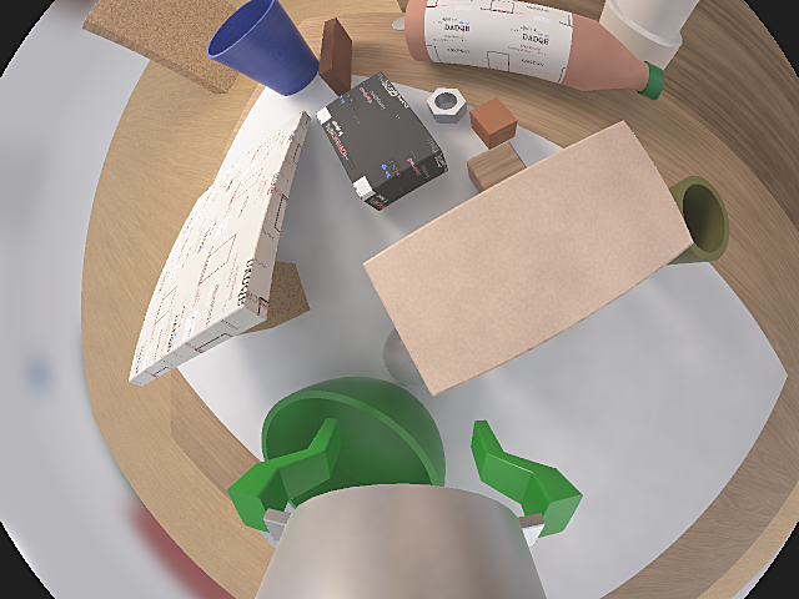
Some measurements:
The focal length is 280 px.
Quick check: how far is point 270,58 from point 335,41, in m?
about 0.057 m
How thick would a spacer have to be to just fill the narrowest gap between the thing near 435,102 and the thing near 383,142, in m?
about 0.014 m
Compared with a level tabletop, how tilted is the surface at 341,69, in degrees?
about 90 degrees
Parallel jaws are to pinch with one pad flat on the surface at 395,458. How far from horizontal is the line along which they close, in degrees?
about 90 degrees
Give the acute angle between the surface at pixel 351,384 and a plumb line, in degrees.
about 6 degrees
